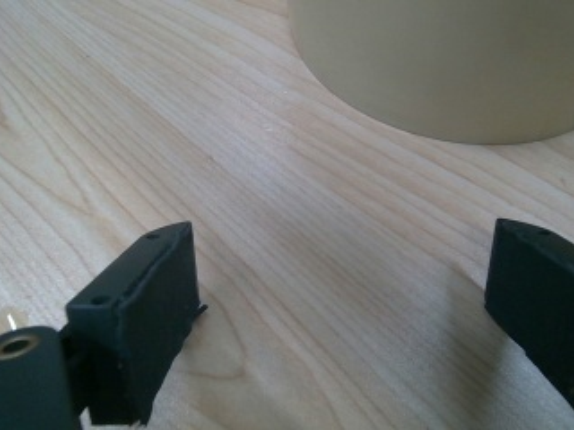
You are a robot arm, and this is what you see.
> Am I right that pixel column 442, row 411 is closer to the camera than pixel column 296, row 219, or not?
yes
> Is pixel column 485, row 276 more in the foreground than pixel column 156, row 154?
yes
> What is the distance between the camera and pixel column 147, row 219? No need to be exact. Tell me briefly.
118 millimetres from the camera.
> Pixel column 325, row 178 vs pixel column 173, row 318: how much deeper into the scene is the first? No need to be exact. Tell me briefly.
Something like 48 millimetres.
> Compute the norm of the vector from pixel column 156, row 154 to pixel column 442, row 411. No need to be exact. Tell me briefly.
Approximately 110 millimetres.
